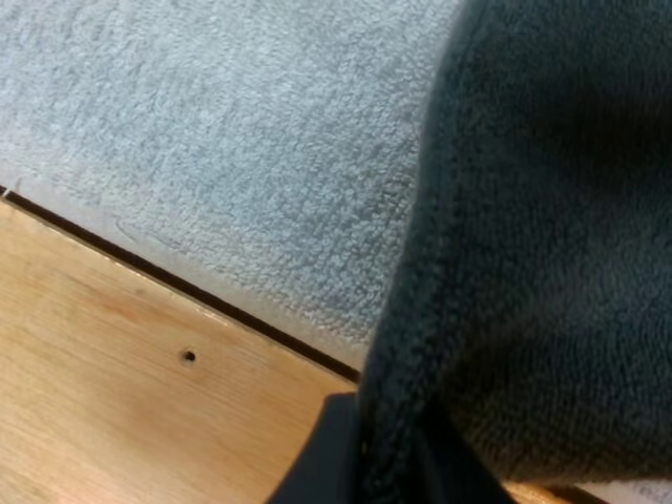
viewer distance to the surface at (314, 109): 151 mm
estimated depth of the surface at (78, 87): 151 mm
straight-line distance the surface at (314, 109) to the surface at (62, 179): 62 mm
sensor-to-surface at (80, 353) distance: 157 mm
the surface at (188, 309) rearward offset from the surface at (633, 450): 22 mm
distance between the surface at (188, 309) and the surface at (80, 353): 29 mm
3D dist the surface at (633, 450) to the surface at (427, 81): 92 mm
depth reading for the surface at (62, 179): 153 mm
